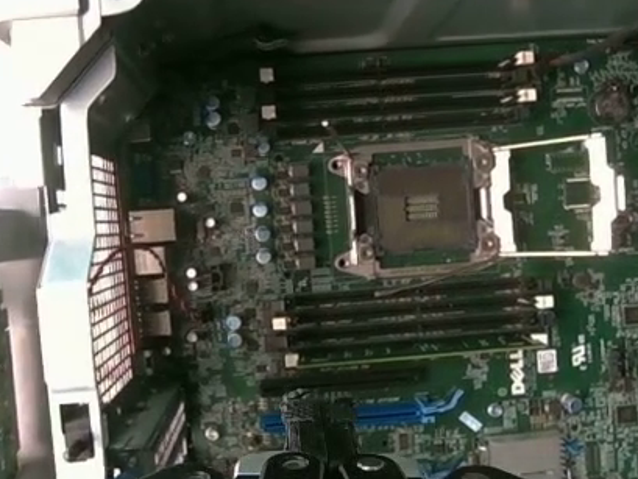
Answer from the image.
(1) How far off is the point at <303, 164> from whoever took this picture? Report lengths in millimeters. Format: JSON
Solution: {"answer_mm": 349}
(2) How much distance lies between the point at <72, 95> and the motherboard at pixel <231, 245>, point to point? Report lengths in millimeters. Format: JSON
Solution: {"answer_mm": 154}
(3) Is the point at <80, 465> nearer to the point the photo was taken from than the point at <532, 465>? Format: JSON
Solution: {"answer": true}
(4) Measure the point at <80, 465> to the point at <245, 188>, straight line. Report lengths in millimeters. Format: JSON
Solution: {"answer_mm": 186}
